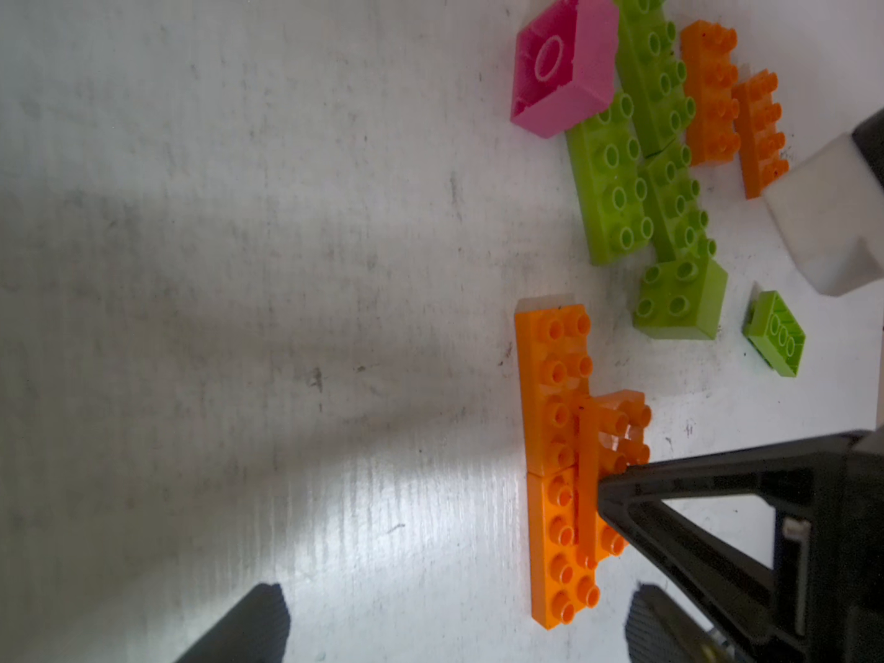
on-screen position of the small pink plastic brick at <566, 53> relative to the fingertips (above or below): above
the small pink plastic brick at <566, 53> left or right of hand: right
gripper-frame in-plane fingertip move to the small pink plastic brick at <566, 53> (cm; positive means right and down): +3.6, -11.4
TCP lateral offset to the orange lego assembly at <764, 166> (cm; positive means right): +18.9
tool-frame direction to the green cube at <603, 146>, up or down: up
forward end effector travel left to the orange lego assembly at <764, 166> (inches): 8.6
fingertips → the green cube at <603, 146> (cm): 16.6
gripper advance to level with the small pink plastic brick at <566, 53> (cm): 10.5
